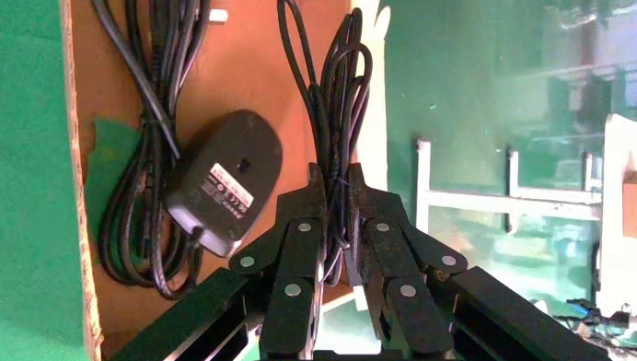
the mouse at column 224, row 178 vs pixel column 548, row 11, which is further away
pixel column 548, row 11

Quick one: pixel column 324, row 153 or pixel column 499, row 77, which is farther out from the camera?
pixel column 499, row 77

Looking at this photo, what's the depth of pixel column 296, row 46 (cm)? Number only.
30.8

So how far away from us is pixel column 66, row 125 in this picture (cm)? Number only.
20.7

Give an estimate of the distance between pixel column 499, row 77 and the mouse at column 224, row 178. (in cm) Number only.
202.0

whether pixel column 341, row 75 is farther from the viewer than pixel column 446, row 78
No.

